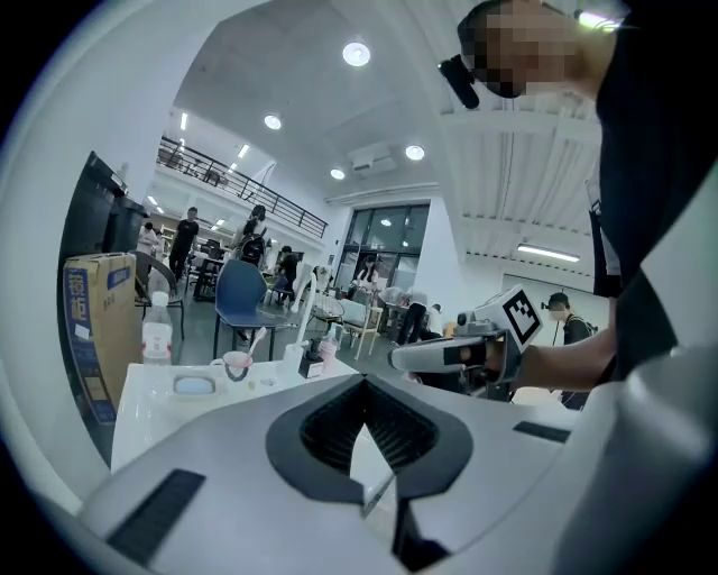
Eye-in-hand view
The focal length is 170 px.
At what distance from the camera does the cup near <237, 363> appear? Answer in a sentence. It's about 33 cm away.
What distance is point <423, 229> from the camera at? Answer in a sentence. I'd estimate 511 cm.
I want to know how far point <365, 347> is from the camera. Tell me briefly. Estimated at 260 cm.
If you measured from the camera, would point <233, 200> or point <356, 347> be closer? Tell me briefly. Looks like point <356, 347>.
